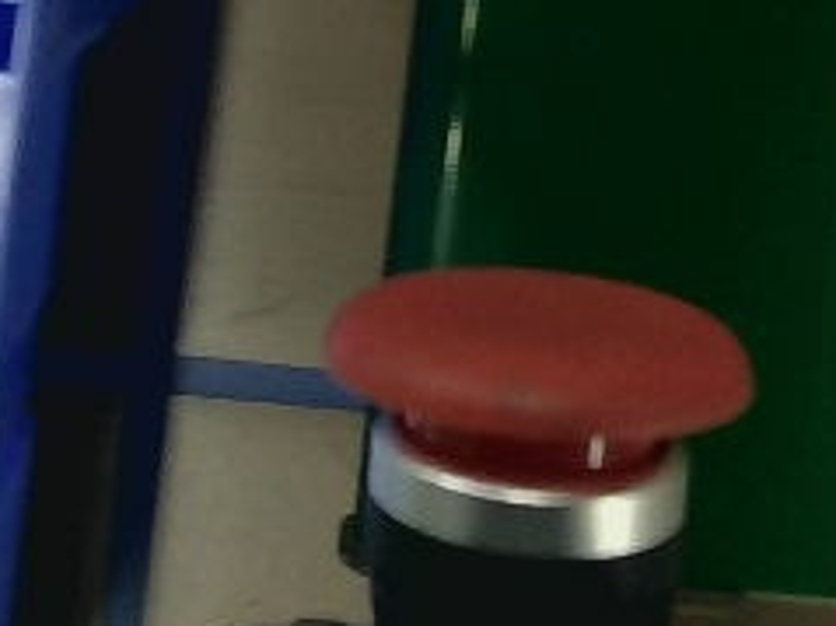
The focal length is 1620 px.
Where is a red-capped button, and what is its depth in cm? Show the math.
Pixel: (501, 365)
Edges: (326, 347), (749, 400)
Span in the image = sqrt((749 - 326)^2 + (400 - 347)^2) = 426 px
True span: about 3.9 cm
Depth = focal length * true span / span in the image = 1620 * 3.9 / 426 = 14.8 cm
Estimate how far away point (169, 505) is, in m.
0.396
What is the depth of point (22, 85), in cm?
23.5
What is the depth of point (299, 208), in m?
0.382
